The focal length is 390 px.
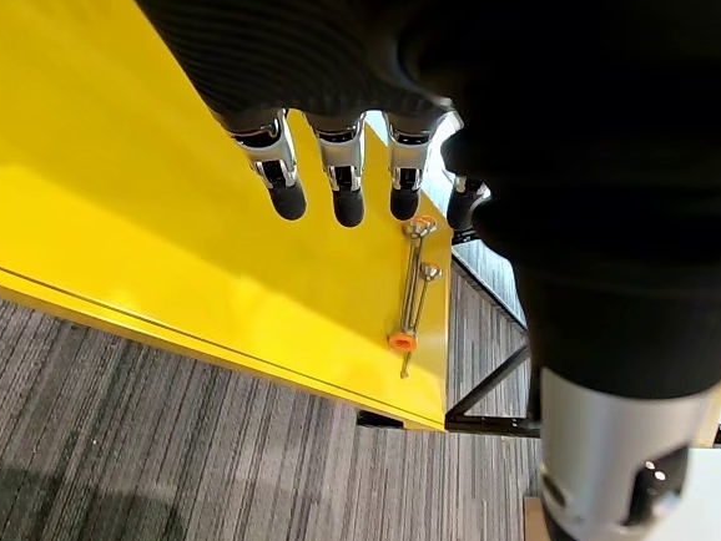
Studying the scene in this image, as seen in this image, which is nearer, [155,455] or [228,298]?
[228,298]

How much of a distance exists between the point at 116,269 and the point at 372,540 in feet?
2.396

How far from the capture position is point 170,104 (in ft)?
1.303

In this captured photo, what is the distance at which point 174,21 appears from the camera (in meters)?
0.074

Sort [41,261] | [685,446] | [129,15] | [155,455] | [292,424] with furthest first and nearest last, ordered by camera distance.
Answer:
[292,424] > [155,455] > [129,15] > [41,261] > [685,446]

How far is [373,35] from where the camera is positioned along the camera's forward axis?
64 mm

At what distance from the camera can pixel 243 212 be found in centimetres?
43.7

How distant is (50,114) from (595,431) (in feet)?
1.316

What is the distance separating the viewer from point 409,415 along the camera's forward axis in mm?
615

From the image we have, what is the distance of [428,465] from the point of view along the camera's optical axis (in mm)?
947

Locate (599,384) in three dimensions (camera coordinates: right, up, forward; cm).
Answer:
(3.8, -1.8, 6.0)

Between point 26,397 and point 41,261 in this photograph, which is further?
point 26,397

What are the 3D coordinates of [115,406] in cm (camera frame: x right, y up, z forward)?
(-28.5, -16.0, 45.1)

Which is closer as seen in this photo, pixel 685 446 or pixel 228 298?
pixel 685 446

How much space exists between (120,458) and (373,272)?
0.403 meters

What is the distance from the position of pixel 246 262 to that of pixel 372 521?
641 mm

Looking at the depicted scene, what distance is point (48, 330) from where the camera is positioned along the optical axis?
16.46 inches

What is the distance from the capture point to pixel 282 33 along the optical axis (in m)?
0.072

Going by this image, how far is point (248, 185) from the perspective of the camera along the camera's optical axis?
451 mm

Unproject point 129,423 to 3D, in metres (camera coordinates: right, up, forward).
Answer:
(-0.276, -0.183, 0.459)

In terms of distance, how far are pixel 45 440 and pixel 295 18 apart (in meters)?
0.500

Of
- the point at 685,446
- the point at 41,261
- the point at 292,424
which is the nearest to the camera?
the point at 685,446

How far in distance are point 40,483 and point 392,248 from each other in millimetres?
535
